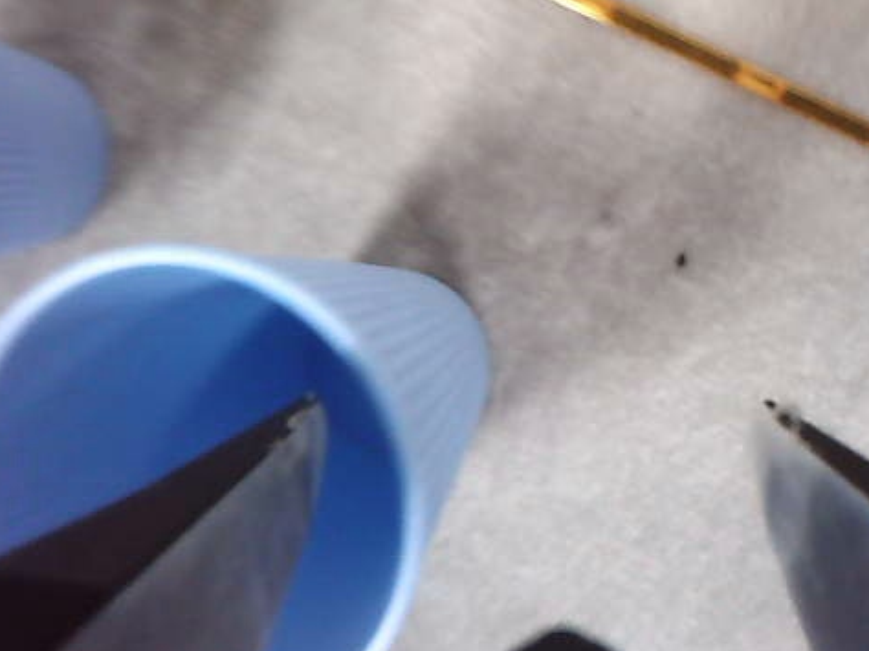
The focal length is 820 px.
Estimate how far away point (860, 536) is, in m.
0.10
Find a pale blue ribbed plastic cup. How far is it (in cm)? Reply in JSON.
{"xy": [30, 134], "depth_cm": 21.1}
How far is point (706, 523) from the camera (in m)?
0.23
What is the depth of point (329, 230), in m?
0.24
